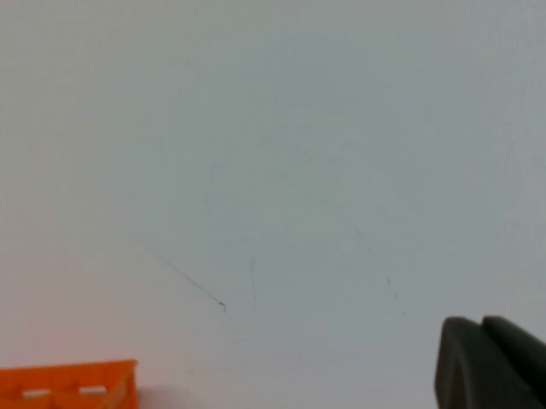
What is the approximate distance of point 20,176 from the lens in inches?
24.05

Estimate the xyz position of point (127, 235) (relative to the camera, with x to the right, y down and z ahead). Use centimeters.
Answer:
(-17.2, 2.3, 61.9)

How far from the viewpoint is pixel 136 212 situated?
0.617m

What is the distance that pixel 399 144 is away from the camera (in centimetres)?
62.4

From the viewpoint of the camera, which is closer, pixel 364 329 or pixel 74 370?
pixel 74 370

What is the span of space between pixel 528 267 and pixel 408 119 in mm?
235

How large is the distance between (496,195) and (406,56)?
0.657 ft

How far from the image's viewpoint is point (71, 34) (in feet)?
1.977

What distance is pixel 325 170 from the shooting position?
2.033ft

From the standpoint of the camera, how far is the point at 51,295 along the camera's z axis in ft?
2.038

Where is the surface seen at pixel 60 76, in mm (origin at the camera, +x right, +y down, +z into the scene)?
(-245, -163, 605)

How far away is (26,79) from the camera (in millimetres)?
603

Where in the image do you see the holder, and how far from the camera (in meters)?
(73, 383), 0.576 meters

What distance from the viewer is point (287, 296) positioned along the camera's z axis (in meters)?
0.631

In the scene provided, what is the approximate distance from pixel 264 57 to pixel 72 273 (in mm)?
343

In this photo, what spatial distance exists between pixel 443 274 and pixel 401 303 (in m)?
0.062

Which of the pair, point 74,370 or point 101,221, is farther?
point 101,221
